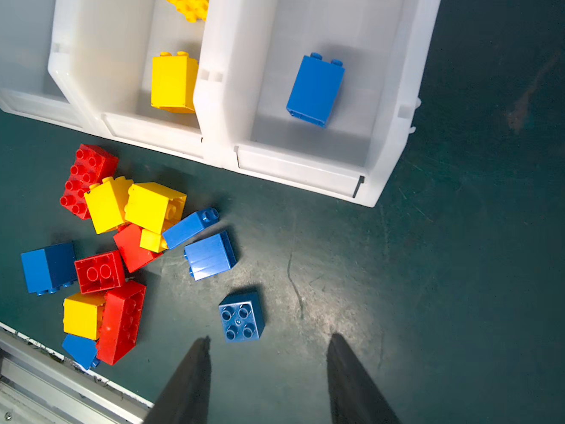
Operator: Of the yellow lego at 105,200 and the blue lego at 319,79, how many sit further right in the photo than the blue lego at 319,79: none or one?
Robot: None.
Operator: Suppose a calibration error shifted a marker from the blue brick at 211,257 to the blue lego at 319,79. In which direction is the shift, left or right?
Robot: Right.
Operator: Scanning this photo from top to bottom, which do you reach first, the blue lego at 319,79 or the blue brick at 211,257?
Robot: The blue lego.
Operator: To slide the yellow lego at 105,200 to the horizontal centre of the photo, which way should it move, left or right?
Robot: Right.
